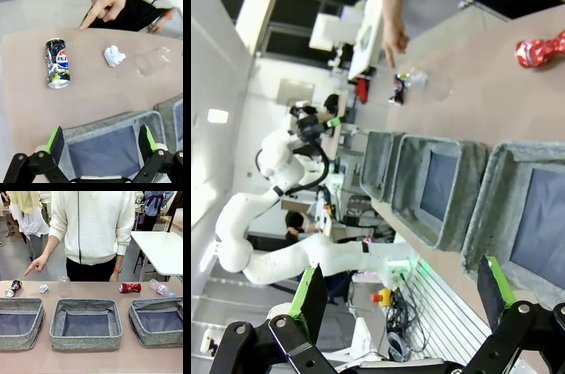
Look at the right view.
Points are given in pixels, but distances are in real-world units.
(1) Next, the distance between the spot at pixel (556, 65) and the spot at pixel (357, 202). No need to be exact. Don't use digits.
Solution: Seven feet
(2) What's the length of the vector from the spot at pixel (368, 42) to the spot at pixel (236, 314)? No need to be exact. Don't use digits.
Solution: Twelve feet
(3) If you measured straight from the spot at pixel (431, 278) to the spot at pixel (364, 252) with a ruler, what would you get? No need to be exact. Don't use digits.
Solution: One foot
